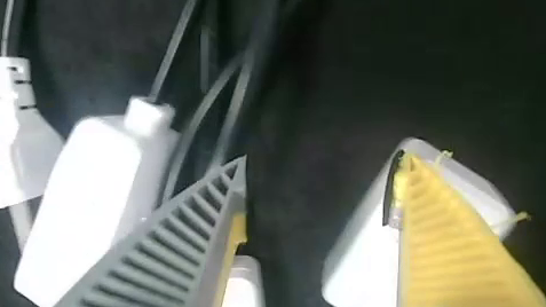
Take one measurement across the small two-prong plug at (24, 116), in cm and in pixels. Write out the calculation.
Physical size: about 3.8 cm
Edge pixels: (21, 202), (27, 60)
Size in pixels = sqrt((27 - 21)^2 + (202 - 60)^2) = 142 px
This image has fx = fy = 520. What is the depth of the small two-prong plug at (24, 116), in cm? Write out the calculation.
Distance = focal length * physical size / size in pixels = 520 * 3.8 / 142 = 13.9 cm
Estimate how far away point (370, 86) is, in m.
0.141
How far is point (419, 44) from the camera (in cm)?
13.8
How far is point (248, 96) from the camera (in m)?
0.136
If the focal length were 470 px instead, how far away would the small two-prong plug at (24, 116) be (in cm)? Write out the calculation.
Distance = focal length * physical size / size in pixels = 470 * 3.8 / 142 = 12.6 cm
